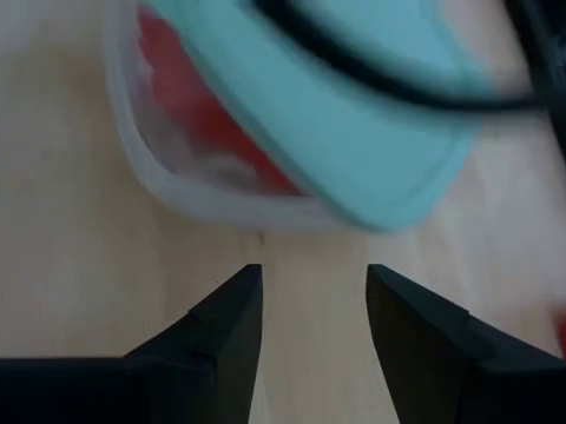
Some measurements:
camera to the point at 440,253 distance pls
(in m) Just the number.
0.27
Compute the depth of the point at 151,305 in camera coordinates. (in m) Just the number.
0.19
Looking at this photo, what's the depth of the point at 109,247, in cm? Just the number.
19
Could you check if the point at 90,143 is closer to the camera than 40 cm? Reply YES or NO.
YES.
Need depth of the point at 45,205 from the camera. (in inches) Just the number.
7
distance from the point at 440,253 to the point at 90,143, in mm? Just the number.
234
